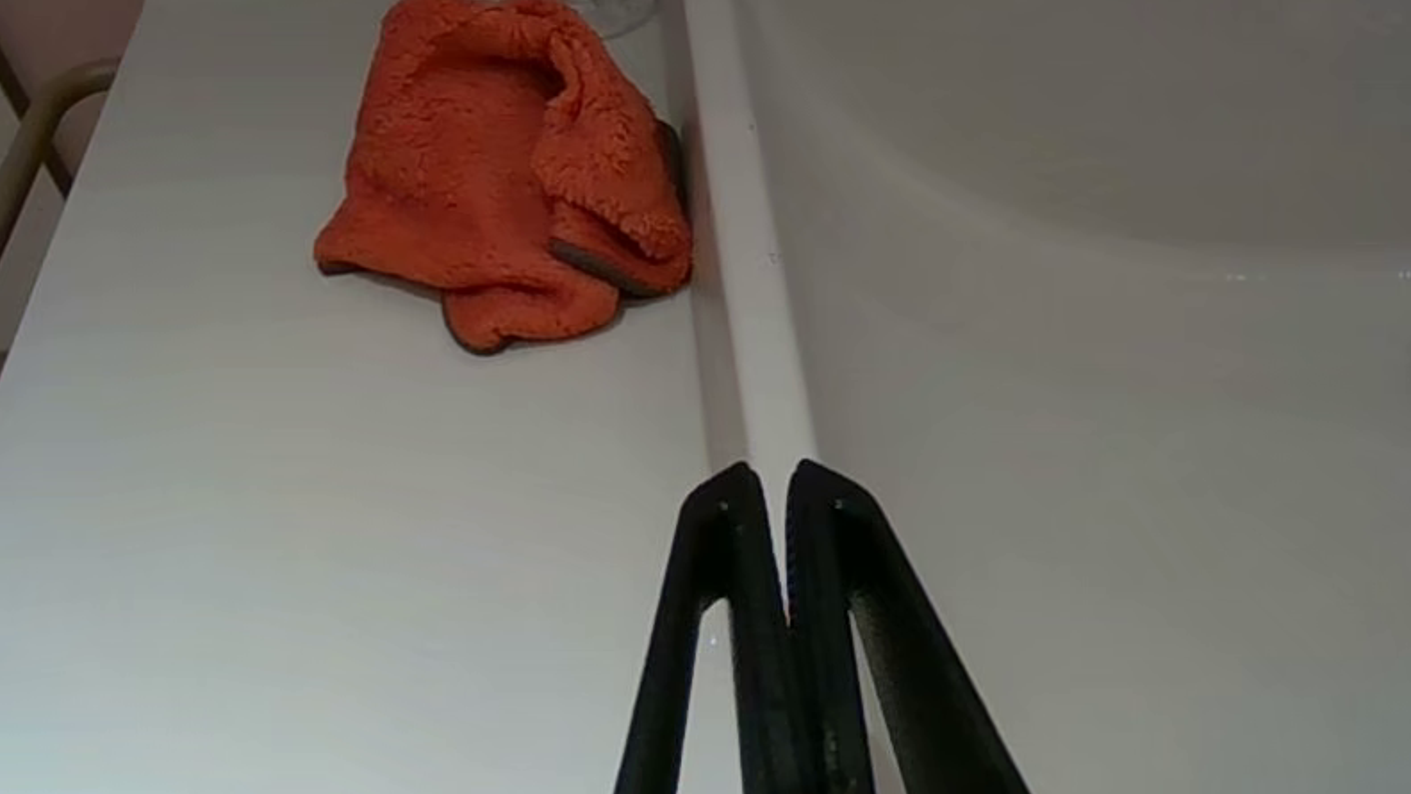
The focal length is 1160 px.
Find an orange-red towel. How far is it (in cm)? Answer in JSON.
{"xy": [507, 206], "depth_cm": 35.4}
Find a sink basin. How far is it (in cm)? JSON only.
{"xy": [1142, 184], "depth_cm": 43.0}
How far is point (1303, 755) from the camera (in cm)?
30.8
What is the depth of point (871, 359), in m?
0.37
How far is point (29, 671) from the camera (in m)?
0.29
